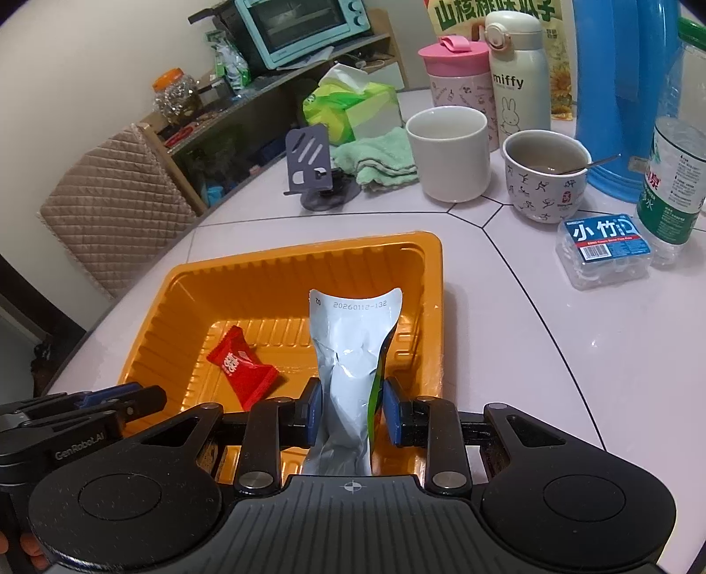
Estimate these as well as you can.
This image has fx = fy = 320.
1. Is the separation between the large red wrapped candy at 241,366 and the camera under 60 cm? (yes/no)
Yes.
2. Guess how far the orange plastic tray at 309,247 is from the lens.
25.6 cm.
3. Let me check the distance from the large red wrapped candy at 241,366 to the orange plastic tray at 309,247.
11.2 cm.
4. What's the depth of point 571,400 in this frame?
18.9 cm.
